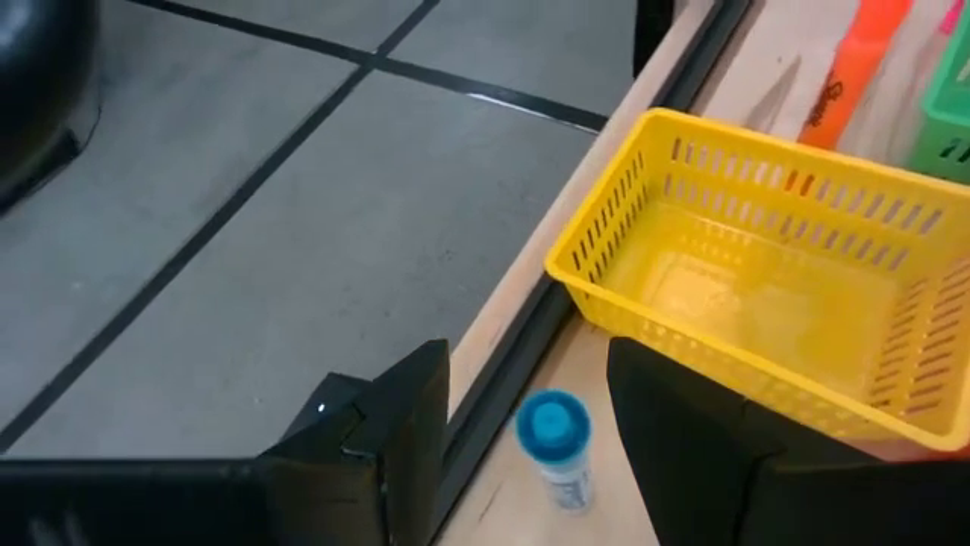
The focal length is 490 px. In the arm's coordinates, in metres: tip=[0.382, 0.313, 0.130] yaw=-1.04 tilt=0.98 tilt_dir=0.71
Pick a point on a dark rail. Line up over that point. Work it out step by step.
Dark rail: at (516, 364)
Where the gripper would land: (546, 392)
Offset right in the image ≈ -0.027 m
Offset up in the image ≈ 0.053 m
Image right, in the arm's axes = (cos(yaw), sin(yaw)) = (cos(-1.04), sin(-1.04)) = (0.506, -0.862)
Image up, in the arm's axes = (-sin(yaw), cos(yaw)) = (0.862, 0.506)
Move = offset right · image right + offset up · image up = -0.027 · (0.506, -0.862) + 0.053 · (0.862, 0.506) = (0.032, 0.050) m
Target = tip + move = (0.382, 0.313) + (0.032, 0.050) = (0.414, 0.363) m
Length of the move = √(0.032² + 0.050²) = 0.059 m
Lined up already (within 0.02 m)? 0.059 ≥ 0.02, so no
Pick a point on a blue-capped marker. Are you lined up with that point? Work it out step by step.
Blue-capped marker: at (553, 449)
Where the gripper would land: (546, 392)
Offset right in the image ≈ 0.000 m
Offset up in the image ≈ -0.013 m
Image right, in the arm's axes = (cos(yaw), sin(yaw)) = (cos(-1.04), sin(-1.04)) = (0.506, -0.862)
Image up, in the arm's axes = (-sin(yaw), cos(yaw)) = (0.862, 0.506)
Move = offset right · image right + offset up · image up = 0.000 · (0.506, -0.862) + (-0.013) · (0.862, 0.506) = (-0.011, -0.007) m
Target = tip + move = (0.382, 0.313) + (-0.011, -0.007) = (0.371, 0.306) m
Length of the move = √((-0.011)² + (-0.007)²) = 0.013 m
Lined up (within 0.02 m)? 0.013 < 0.02, so yes
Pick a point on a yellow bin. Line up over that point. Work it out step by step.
Yellow bin: at (760, 310)
Where the gripper would land: (546, 392)
Offset right in the image ≈ 0.092 m
Offset up in the image ≈ 0.077 m
Image right, in the arm's axes = (cos(yaw), sin(yaw)) = (cos(-1.04), sin(-1.04)) = (0.506, -0.862)
Image up, in the arm's axes = (-sin(yaw), cos(yaw)) = (0.862, 0.506)
Move = offset right · image right + offset up · image up = 0.092 · (0.506, -0.862) + 0.077 · (0.862, 0.506) = (0.113, -0.040) m
Target = tip + move = (0.382, 0.313) + (0.113, -0.040) = (0.495, 0.273) m
Length of the move = √(0.113² + (-0.040)²) = 0.120 m
Lined up already (within 0.02 m)? 0.120 ≥ 0.02, so no
